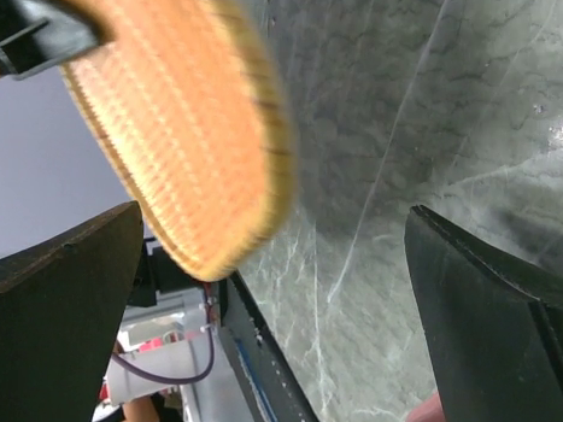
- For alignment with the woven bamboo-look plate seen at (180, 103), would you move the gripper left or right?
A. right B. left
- B
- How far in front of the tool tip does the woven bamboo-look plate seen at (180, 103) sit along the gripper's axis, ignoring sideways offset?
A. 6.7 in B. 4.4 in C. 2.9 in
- C
